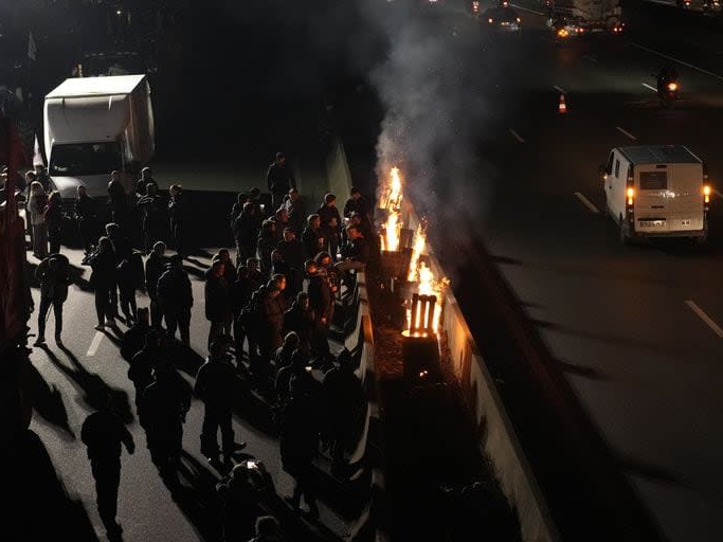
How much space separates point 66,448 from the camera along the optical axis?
47.0ft

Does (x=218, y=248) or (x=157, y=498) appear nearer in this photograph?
(x=157, y=498)

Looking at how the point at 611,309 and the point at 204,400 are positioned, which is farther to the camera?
the point at 611,309

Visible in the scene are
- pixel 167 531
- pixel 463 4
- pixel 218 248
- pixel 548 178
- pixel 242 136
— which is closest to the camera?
pixel 167 531

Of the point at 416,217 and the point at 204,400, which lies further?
the point at 416,217

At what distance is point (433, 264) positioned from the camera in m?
19.5

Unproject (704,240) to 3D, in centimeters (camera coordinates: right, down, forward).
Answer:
(721, -63, 2434)

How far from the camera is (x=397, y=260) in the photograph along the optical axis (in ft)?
67.4

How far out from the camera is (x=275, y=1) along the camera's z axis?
6565 cm

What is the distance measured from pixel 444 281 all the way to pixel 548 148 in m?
15.9

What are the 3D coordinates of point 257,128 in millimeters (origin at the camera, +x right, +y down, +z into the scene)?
(-3337, -4579, 37131)

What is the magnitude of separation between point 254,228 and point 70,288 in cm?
372

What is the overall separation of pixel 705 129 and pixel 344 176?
13.9 m

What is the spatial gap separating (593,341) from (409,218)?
5627 mm

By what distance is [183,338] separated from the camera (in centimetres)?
1756

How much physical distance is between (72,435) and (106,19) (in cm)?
3239

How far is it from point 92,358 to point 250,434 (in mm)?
3877

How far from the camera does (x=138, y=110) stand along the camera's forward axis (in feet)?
93.5

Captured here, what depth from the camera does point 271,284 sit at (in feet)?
52.0

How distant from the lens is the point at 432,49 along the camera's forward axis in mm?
56091

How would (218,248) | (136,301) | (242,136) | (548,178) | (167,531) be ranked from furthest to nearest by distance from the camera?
(242,136) → (548,178) → (218,248) → (136,301) → (167,531)

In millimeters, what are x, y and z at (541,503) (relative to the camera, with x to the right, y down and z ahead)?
(1724, 2227, 11084)

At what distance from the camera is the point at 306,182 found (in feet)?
97.1
